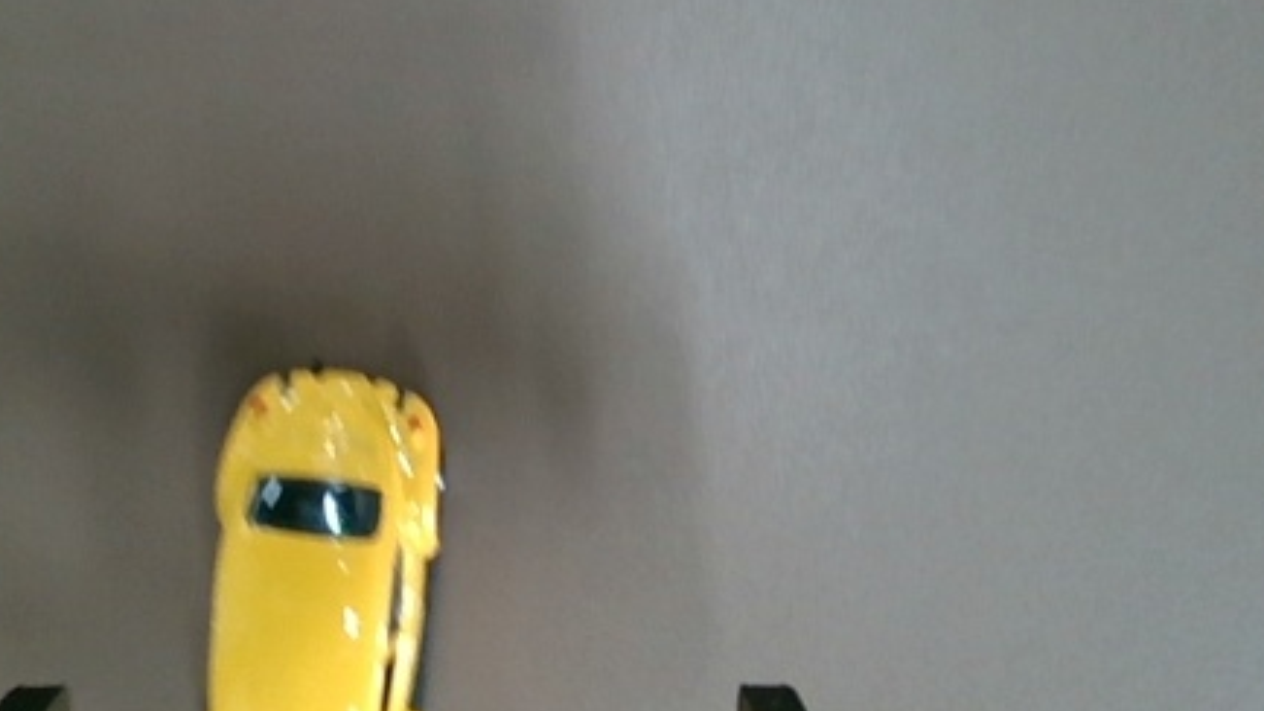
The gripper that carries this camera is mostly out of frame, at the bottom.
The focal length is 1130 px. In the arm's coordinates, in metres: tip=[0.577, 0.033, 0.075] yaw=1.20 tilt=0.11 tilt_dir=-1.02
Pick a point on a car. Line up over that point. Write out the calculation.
Car: pixel (318, 622)
Where the gripper would land: (456, 499)
Gap right in the picture ≈ -0.023 m
Gap up in the picture ≈ -0.011 m
Picture right, in the arm's axes = (cos(yaw), sin(yaw)) = (cos(1.20), sin(1.20)) = (0.362, 0.932)
Picture up, in the arm's axes = (-sin(yaw), cos(yaw)) = (-0.932, 0.362)
Move = gap right × picture right + gap up × picture up = -0.023 × (0.362, 0.932) + (-0.011) × (-0.932, 0.362) = (0.002, -0.025) m
New position = tip + move = (0.577, 0.033) + (0.002, -0.025) = (0.579, 0.008) m
Distance to move = √(0.002² + (-0.025)²) = 0.025 m
Lined up already (within 0.02 m)? 0.025 ≥ 0.02, so no
